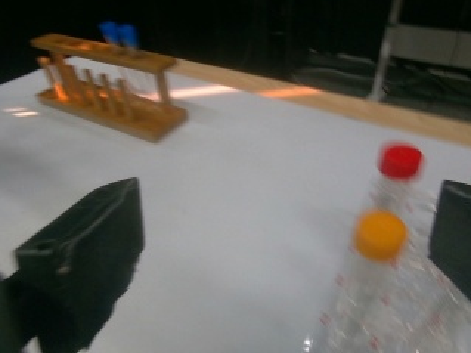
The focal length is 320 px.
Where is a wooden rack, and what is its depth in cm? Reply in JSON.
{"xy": [101, 101], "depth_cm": 43.0}
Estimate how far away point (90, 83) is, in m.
0.41
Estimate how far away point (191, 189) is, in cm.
33.4
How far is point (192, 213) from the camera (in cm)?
30.9
